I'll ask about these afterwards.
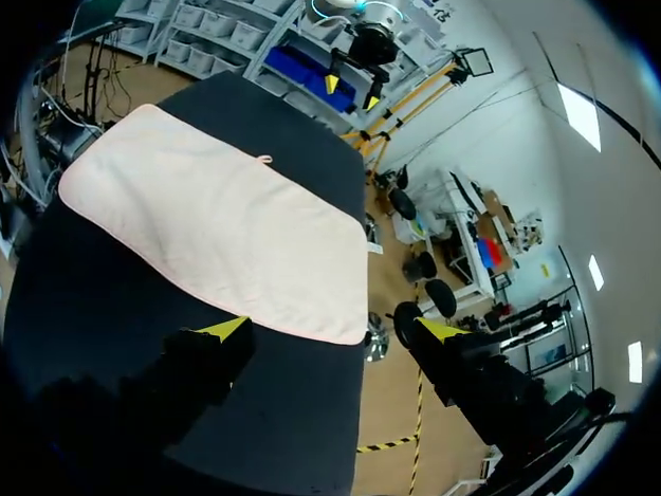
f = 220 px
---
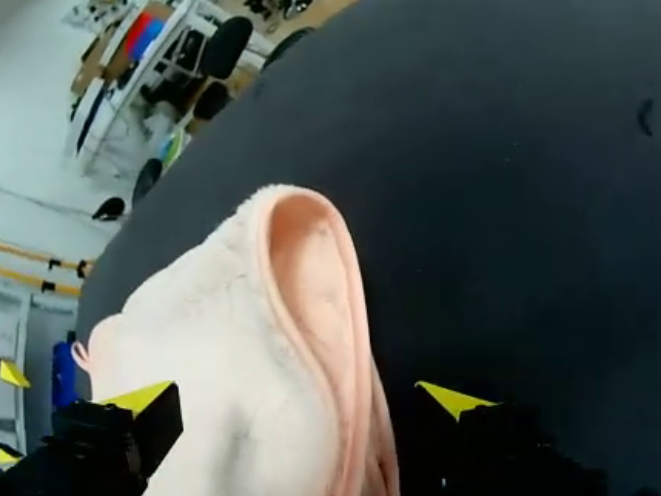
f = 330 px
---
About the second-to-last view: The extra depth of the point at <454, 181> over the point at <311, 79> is 545 millimetres.
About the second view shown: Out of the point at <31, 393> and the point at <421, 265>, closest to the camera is the point at <421, 265>.
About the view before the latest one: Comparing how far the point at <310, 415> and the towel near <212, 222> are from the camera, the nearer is the point at <310, 415>.
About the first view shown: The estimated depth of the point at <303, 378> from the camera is 328 millimetres.
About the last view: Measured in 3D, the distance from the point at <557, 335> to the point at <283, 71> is 267 millimetres.
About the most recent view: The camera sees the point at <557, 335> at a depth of 89 millimetres.
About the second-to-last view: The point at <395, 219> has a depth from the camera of 2107 millimetres.
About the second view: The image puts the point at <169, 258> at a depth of 288 millimetres.
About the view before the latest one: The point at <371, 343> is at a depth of 1309 millimetres.
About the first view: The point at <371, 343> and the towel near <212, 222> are 1243 millimetres apart.
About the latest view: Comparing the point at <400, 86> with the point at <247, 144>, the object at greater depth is the point at <247, 144>.
